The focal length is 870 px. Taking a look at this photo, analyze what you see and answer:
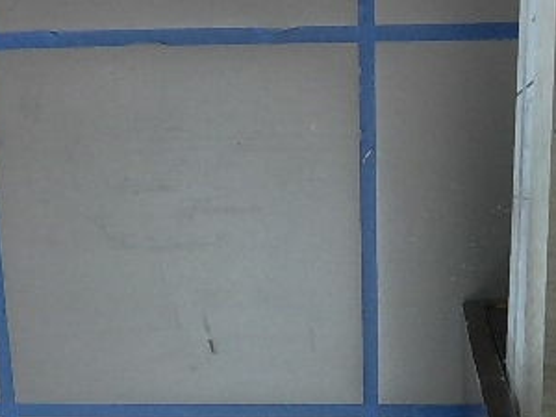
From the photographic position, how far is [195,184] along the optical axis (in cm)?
54.7

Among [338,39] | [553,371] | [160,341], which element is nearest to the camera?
[553,371]

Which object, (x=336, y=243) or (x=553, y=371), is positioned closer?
(x=553, y=371)

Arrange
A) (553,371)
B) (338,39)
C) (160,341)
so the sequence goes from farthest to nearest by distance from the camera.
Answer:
1. (160,341)
2. (338,39)
3. (553,371)

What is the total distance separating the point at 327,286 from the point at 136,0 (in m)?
0.207

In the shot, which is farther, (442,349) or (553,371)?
(442,349)

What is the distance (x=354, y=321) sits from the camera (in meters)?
0.543

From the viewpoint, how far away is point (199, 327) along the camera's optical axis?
1.837 feet

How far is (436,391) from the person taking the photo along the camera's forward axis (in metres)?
0.541

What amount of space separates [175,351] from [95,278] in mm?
68

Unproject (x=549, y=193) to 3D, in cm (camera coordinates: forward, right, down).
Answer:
(36.4, 11.7, -0.7)

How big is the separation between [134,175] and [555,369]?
0.285 m

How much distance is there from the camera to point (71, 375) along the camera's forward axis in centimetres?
57.8

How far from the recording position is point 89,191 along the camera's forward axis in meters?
0.558

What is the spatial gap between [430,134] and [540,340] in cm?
18.2

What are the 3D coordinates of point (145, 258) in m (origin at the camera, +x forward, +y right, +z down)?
(0.559, -0.083, 0.032)

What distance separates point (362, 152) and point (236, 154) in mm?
77

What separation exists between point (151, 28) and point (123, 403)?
239 millimetres

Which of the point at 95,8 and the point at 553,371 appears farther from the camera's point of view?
the point at 95,8

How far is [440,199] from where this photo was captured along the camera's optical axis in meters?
0.523

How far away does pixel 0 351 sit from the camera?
1.916ft

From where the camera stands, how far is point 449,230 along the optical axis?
525 millimetres

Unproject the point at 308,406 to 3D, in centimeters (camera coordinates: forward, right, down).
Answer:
(55.6, 2.0, 12.8)
